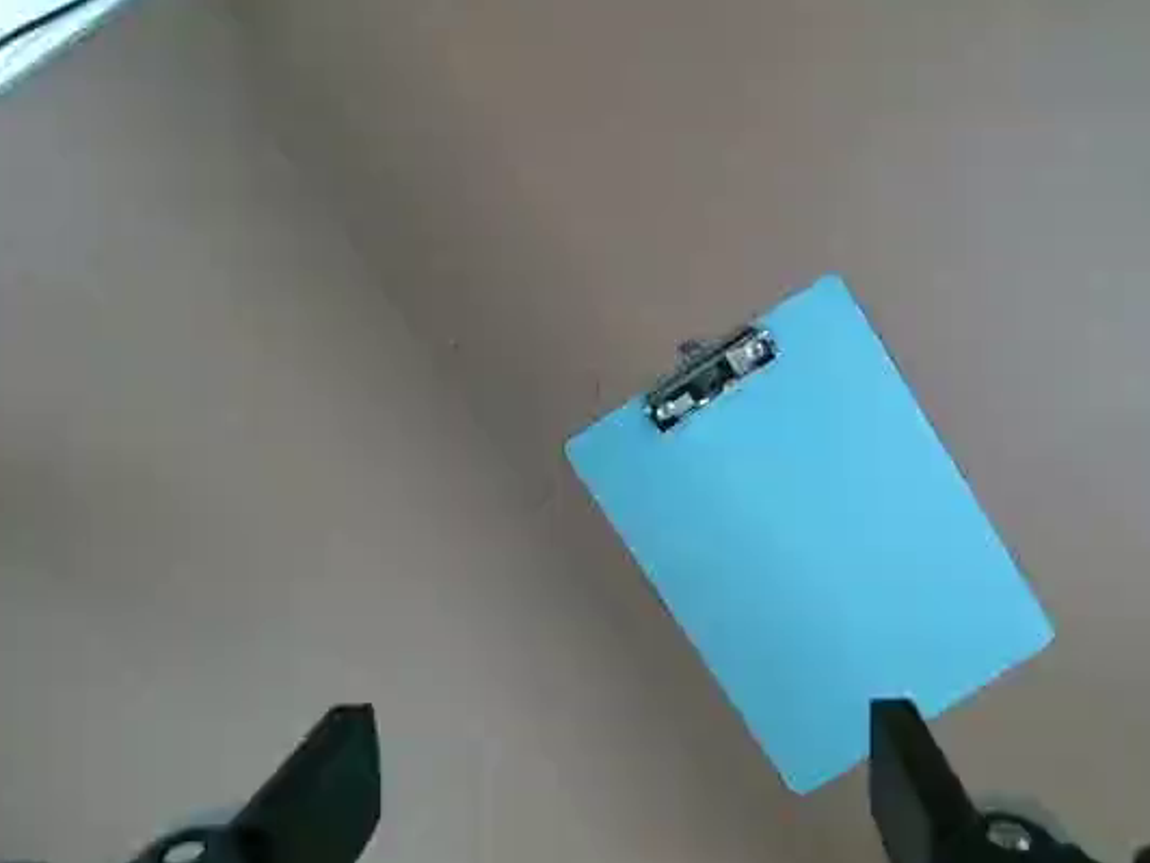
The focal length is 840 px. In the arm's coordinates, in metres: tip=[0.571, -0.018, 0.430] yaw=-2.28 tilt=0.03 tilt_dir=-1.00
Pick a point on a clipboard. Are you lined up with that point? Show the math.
Clipboard: pixel (816, 541)
Going straight down, the gripper lands at: (662, 438)
Offset right in the image ≈ 0.107 m
Offset up in the image ≈ -0.074 m
Image right, in the arm's axes = (cos(yaw), sin(yaw)) = (cos(-2.28), sin(-2.28)) = (-0.651, -0.759)
Image up, in the arm's axes = (-sin(yaw), cos(yaw)) = (0.759, -0.651)
Move = offset right × image right + offset up × image up = 0.107 × (-0.651, -0.759) + (-0.074) × (0.759, -0.651) = (-0.126, -0.033) m
Goal = tip + move = (0.571, -0.018) + (-0.126, -0.033) = (0.445, -0.051) m
Distance to move = √((-0.126)² + (-0.033)²) = 0.130 m
Lined up (within 0.02 m)? 0.130 ≥ 0.02, so no
